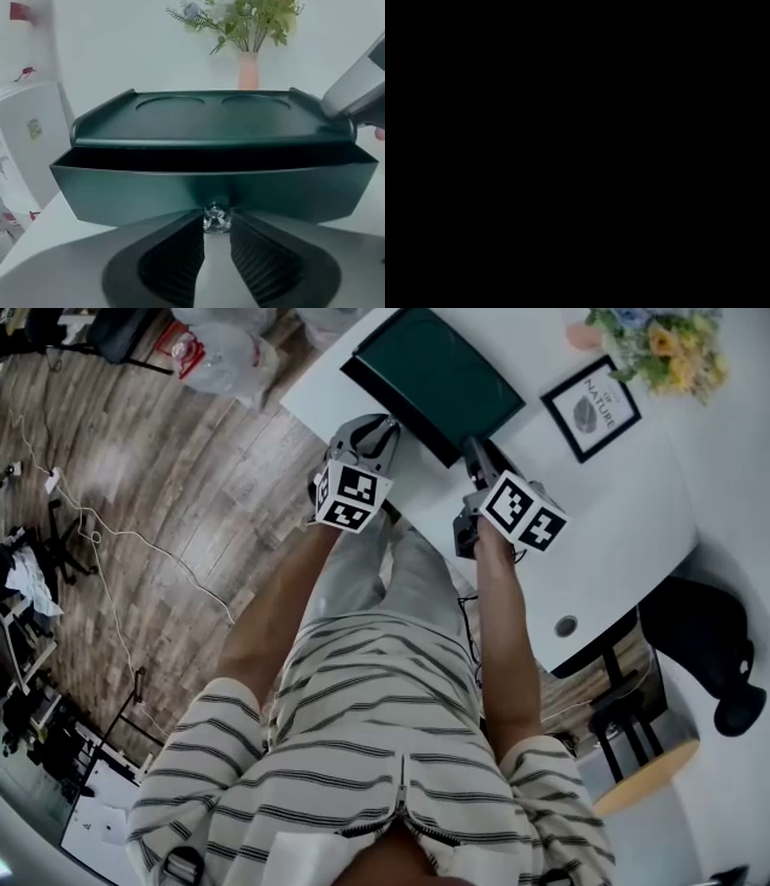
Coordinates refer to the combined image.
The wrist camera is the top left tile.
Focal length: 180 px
Q: Estimate the distance from the camera to point (250, 89). Roughly is fine. Tell me briefly.
A: The range from the camera to point (250, 89) is 0.41 meters.
Q: Estimate the distance from the camera to point (206, 118). Roughly is fine. Tell me briefly.
A: The range from the camera to point (206, 118) is 0.16 meters.
Q: Estimate the distance from the camera to point (105, 66). Roughly is fine. Tell me briefly.
A: The range from the camera to point (105, 66) is 0.52 meters.
Q: Estimate the distance from the camera to the small shiny knob @ (214, 221). Roughly is fine. Answer in a sentence.
A: The range from the camera to the small shiny knob @ (214, 221) is 0.12 meters.
Q: Estimate the distance from the camera to point (146, 43). Roughly is fine. Tell me briefly.
A: The range from the camera to point (146, 43) is 0.47 meters.
Q: Estimate the distance from the camera to point (195, 134). Roughly is fine. Tell me briefly.
A: The range from the camera to point (195, 134) is 0.14 meters.
Q: Where along the depth axis is point (232, 60), counting from the camera? Roughly is fine. Tell me briefly.
A: The camera depth at point (232, 60) is 0.46 meters.
Q: What distance separates point (75, 210) from the camera? Roughly is fine. Tell me briefly.
A: The camera is separated from point (75, 210) by 0.15 meters.
